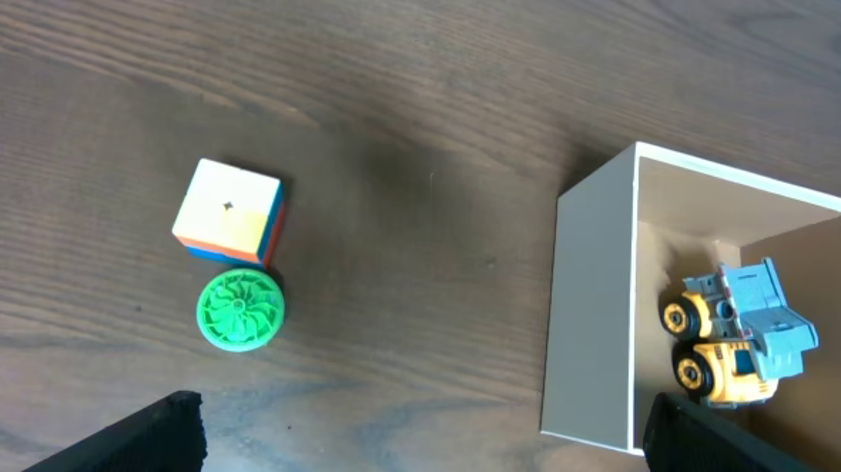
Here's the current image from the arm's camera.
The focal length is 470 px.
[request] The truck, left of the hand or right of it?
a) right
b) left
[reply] a
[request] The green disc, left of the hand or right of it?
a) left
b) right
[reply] a
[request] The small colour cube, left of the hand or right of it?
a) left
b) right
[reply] a
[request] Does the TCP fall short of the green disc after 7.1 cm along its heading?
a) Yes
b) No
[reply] a
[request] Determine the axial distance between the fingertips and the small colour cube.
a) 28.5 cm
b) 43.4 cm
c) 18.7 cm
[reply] c
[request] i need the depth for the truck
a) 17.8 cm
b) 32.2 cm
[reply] b
